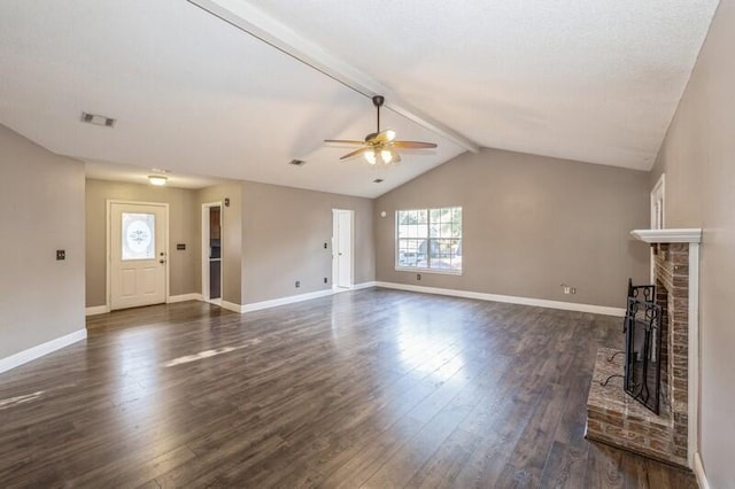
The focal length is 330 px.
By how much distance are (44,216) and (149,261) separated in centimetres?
283

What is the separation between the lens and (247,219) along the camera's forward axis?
6.12m

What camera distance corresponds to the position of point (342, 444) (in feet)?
7.37

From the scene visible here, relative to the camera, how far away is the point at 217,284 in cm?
734

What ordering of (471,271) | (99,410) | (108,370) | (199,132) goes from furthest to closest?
(471,271)
(199,132)
(108,370)
(99,410)

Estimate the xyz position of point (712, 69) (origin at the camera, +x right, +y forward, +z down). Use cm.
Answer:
(173, 167, -88)

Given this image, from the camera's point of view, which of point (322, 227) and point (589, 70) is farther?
point (322, 227)

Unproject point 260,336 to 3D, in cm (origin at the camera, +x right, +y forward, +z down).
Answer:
(-149, 462, 128)

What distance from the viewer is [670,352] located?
2.15 meters

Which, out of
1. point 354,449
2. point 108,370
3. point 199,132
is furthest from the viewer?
point 199,132

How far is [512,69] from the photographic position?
2.55 metres

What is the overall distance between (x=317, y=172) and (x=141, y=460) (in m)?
5.07

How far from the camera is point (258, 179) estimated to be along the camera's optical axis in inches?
242

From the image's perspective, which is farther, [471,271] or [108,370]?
[471,271]

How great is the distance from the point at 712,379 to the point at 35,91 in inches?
207

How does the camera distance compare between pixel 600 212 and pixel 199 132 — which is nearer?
pixel 199 132

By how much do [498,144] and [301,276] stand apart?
4665 mm

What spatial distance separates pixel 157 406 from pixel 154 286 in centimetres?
481

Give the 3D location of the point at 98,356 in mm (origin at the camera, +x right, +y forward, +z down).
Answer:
(-3132, 3875, 1302)

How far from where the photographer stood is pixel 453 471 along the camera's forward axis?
1990mm

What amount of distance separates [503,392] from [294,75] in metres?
3.58

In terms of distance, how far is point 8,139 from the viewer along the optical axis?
3.51m

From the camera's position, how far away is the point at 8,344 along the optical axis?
3516mm
